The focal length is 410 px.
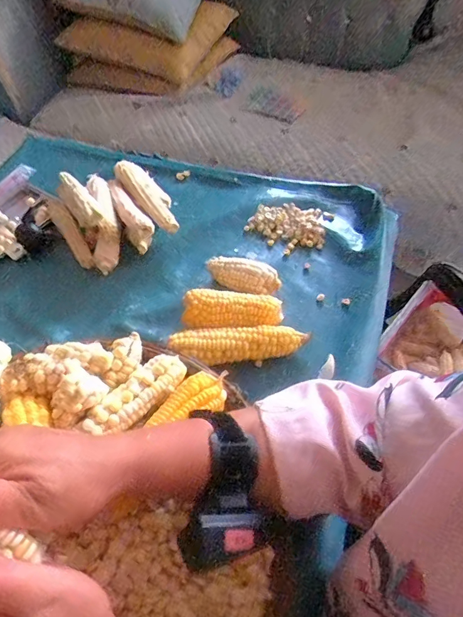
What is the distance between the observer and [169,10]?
1271 mm

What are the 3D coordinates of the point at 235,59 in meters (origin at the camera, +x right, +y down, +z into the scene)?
(0.013, -0.821, 1.344)

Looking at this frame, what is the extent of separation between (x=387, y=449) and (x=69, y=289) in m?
0.45

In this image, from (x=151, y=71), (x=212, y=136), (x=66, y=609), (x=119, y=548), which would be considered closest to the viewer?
(x=66, y=609)

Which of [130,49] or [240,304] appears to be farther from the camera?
[130,49]

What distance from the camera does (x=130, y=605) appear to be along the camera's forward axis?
295 mm

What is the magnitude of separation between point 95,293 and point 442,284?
0.76 metres

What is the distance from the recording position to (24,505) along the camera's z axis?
8.96 inches

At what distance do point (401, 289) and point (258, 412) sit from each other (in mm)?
1058

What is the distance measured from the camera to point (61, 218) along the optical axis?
2.088ft

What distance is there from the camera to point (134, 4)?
1254mm

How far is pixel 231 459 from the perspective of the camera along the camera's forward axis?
0.29m

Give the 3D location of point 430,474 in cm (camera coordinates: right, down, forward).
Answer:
(12.1, 10.2, 25.0)

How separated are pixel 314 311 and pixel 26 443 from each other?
14.96 inches

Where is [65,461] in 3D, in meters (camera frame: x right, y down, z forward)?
(-0.100, 0.092, 0.246)

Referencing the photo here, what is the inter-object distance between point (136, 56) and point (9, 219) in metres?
1.02

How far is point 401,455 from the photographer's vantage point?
285 millimetres

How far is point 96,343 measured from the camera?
44.3 cm

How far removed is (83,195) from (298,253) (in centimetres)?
32.4

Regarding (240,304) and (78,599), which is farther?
(240,304)

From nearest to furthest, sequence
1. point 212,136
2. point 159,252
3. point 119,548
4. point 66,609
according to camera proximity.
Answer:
point 66,609 < point 119,548 < point 159,252 < point 212,136

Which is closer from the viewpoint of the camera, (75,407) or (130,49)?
(75,407)

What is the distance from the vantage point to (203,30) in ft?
4.31
